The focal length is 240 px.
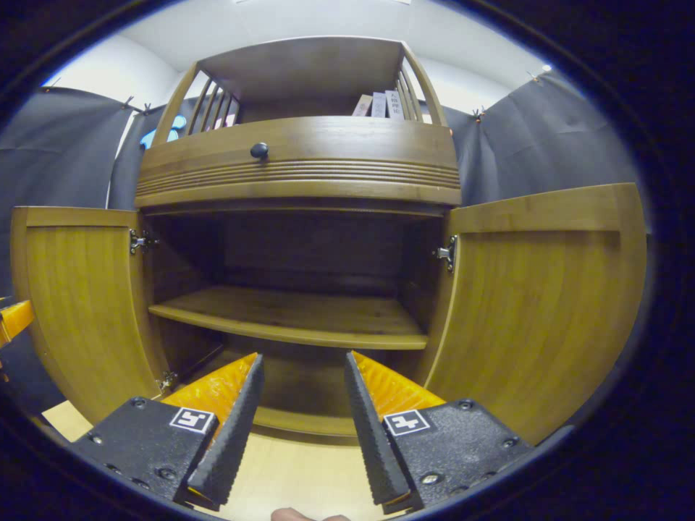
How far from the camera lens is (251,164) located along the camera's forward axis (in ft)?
0.926

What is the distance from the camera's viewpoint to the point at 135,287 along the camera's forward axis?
0.289 m

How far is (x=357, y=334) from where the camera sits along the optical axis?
1.128 ft

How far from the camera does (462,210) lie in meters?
0.257

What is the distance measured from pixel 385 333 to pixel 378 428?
296 mm

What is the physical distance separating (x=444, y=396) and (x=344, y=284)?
0.399 m

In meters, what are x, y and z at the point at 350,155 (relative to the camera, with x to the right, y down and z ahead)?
(0.009, -0.157, 0.281)

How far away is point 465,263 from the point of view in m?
0.258

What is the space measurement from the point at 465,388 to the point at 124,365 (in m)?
0.563

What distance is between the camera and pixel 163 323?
367mm

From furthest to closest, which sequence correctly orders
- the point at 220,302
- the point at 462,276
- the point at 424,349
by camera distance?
the point at 220,302, the point at 424,349, the point at 462,276

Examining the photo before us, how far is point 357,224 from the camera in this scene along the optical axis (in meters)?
0.578

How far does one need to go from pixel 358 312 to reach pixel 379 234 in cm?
24.4

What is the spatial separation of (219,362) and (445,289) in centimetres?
65.1

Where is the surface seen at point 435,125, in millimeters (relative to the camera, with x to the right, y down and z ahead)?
(146, -230, 280)

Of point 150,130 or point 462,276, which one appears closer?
point 462,276

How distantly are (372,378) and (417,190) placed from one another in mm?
254

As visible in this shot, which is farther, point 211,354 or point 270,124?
point 211,354

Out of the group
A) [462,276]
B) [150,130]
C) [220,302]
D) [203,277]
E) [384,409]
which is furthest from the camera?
[150,130]

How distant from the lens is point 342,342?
0.319 m

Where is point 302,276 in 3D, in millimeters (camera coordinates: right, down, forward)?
(-116, 48, 589)

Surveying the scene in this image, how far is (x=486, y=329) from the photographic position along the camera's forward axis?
0.203m

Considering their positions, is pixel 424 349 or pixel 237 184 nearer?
pixel 237 184
